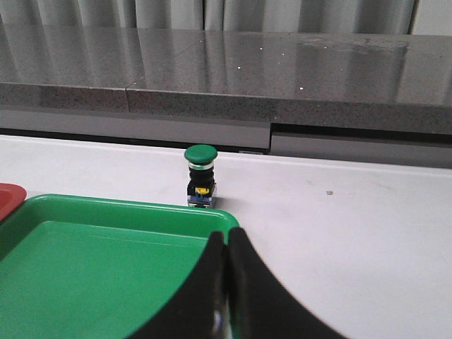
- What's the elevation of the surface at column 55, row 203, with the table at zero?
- Its height is 2.2cm.
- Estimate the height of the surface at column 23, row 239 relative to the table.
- Its height is 0.0cm.
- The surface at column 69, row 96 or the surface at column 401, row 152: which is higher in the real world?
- It's the surface at column 69, row 96.
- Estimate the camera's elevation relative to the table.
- The camera is at 26.0cm.
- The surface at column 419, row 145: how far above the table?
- Its height is 3.2cm.
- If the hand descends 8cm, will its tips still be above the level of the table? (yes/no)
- yes
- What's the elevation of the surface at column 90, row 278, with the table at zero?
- It's 0.0cm up.
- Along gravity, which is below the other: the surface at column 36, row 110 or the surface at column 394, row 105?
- It's the surface at column 36, row 110.
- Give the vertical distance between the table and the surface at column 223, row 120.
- It's 5.4cm up.
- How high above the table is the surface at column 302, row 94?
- It's 9.7cm up.
